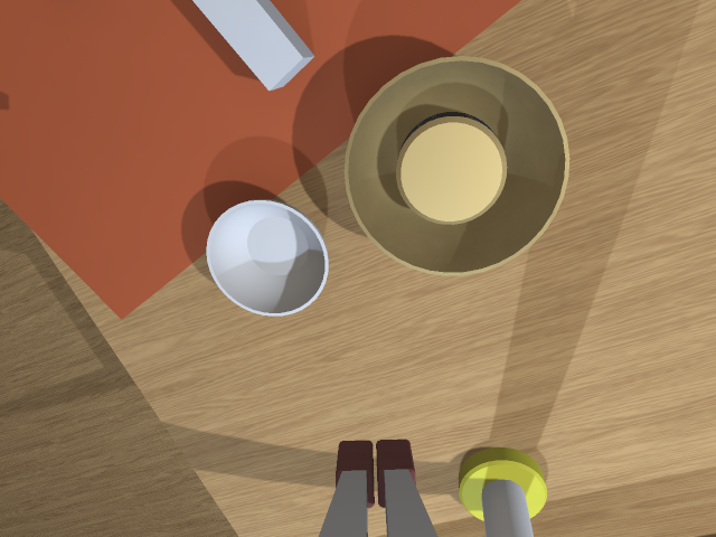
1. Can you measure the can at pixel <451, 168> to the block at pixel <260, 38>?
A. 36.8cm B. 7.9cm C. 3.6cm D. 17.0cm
D.
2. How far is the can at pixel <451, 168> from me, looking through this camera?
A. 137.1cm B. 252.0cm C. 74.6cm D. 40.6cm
D.
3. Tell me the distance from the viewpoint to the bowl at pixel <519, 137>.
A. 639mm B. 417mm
B.
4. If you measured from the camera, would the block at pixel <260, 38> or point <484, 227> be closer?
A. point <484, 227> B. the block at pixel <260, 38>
B.
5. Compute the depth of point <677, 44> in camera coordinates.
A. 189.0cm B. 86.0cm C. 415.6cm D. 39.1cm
D.
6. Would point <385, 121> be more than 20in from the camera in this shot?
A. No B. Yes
A.
